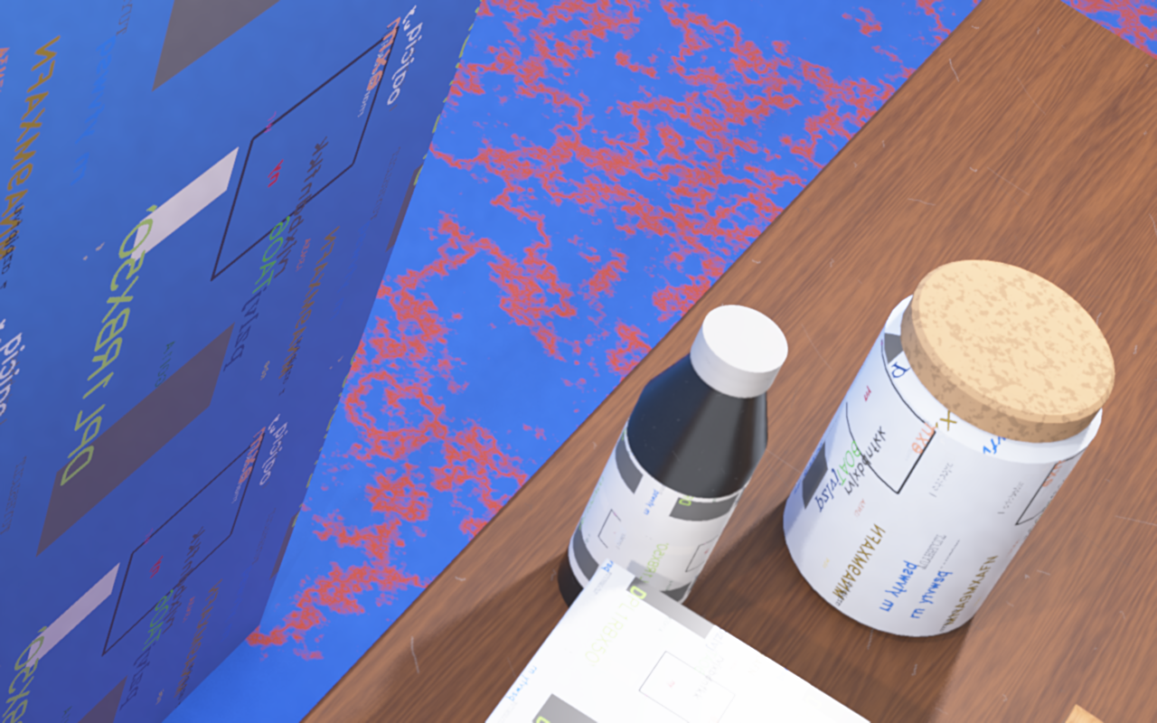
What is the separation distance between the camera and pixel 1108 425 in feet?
3.672

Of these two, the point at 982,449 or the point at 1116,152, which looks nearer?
the point at 982,449

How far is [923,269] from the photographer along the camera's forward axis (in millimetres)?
1152

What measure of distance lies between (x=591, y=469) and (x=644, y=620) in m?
0.134

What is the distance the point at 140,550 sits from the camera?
5.225ft

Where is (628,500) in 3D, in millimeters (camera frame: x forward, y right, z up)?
(913, 18, -48)

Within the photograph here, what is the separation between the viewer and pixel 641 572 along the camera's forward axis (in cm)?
93.0

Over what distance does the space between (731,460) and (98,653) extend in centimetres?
84.6

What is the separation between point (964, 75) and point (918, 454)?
14.81 inches

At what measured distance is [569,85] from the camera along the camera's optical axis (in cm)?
251.3

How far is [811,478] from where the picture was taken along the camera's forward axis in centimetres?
99.1

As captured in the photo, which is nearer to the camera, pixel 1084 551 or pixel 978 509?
pixel 978 509

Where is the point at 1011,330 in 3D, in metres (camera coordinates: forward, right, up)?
(0.937, 0.155, 0.011)

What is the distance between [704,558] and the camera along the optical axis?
0.937m

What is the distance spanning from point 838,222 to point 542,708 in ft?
1.236

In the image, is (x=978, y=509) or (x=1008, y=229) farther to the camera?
(x=1008, y=229)

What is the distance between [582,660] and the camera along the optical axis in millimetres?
865
